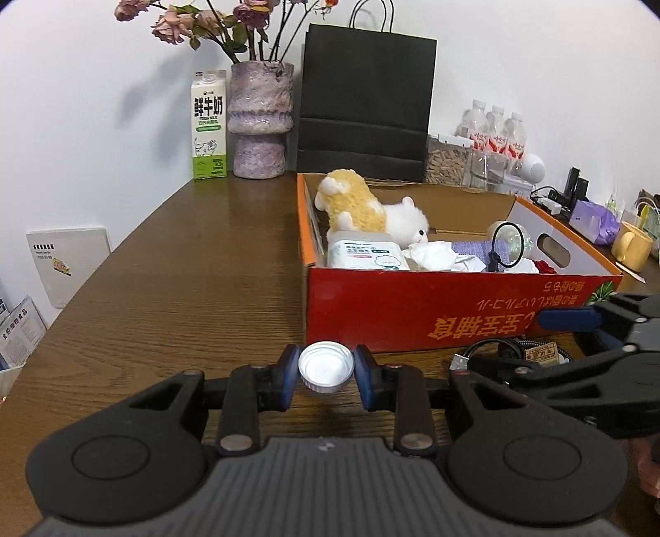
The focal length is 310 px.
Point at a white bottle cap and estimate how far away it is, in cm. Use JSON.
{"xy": [326, 364], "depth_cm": 14.4}
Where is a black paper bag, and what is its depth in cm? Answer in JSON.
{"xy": [367, 84], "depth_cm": 50.2}
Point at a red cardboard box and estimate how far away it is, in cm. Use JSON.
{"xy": [388, 310], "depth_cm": 19.0}
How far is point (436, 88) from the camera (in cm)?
59.1
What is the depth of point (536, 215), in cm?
35.8
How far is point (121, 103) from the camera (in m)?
0.556
